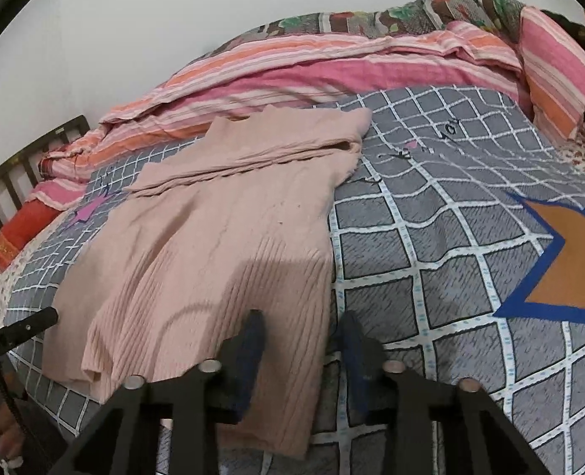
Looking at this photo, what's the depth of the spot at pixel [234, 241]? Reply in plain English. Maybe 0.167 meters.
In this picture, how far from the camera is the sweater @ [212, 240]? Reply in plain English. 0.177 meters.
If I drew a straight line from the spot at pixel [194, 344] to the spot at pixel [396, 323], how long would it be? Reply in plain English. 0.097 meters or so.
